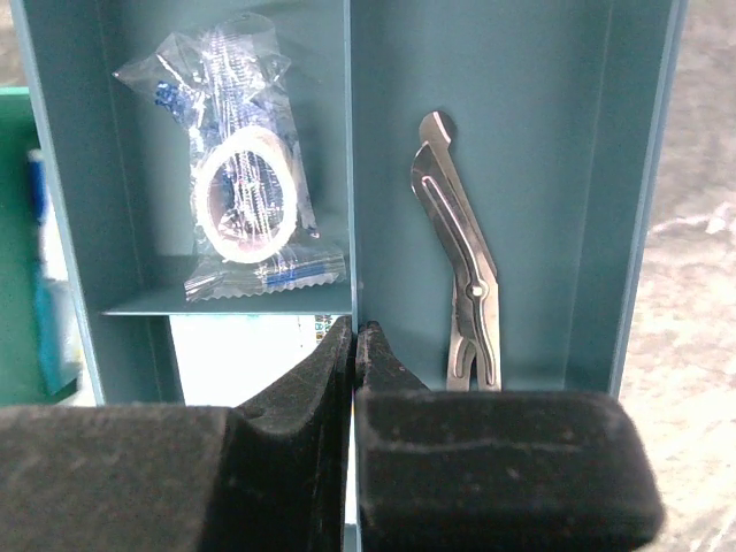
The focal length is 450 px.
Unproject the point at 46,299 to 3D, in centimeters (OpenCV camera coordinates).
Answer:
(-22.6, 1.8, 30.6)

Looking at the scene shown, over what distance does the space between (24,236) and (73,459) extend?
0.330m

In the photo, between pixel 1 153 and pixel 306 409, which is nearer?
pixel 306 409

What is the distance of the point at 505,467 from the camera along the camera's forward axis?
0.031 m

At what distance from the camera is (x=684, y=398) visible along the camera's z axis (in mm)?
333

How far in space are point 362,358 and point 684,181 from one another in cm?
29.5

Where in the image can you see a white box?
(243,358)

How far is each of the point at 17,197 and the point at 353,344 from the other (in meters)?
0.275

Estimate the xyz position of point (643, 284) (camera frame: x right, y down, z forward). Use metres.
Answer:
(0.188, 0.008, 0.317)

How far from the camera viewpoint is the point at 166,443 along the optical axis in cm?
3.2

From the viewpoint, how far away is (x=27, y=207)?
0.287 m

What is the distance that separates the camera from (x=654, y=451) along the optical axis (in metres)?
0.344

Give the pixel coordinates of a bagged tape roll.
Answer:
[243, 196]

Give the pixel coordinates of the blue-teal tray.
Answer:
(542, 138)

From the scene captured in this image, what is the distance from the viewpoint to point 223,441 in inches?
1.28

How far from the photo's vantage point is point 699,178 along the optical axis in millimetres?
298

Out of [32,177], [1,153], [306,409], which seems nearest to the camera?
[306,409]

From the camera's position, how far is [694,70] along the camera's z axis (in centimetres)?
28.4

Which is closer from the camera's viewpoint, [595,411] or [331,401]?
[595,411]

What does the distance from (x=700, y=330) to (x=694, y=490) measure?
0.434 ft
